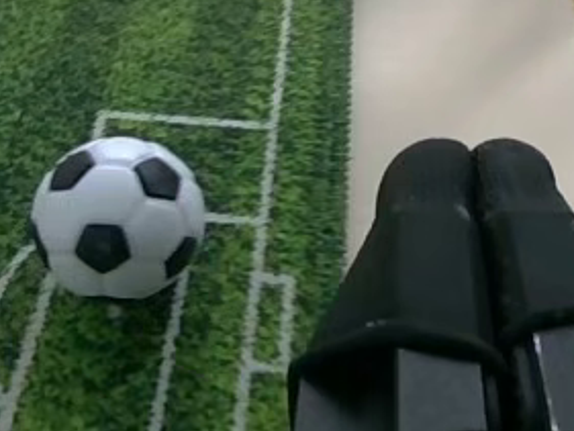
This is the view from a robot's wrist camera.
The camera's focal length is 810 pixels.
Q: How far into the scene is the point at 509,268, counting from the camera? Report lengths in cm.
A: roughly 7.0 cm
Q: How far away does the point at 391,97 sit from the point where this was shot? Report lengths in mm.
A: roughly 160 mm
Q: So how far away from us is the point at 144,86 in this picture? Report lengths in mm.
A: roughly 162 mm
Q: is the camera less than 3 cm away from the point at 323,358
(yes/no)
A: no
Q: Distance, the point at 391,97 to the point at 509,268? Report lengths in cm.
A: roughly 9.5 cm
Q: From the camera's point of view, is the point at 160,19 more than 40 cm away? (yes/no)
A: no
